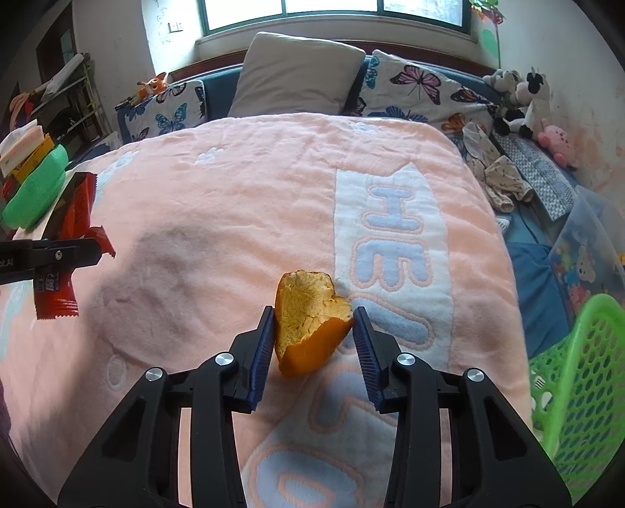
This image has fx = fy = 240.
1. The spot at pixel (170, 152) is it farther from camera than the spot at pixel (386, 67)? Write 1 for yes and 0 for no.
0
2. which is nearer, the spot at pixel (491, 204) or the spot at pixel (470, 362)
The spot at pixel (470, 362)
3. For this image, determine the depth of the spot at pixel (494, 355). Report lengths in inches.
Roughly 4.2 inches
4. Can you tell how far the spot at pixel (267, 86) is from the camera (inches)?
Roughly 31.3 inches
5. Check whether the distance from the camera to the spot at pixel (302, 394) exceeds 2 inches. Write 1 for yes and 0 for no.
1
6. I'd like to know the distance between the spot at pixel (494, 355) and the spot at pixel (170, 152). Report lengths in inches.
Roughly 17.9 inches
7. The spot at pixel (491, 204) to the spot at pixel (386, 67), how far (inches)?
Roughly 25.6 inches
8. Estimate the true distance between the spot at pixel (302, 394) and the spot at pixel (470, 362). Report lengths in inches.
Roughly 3.8 inches
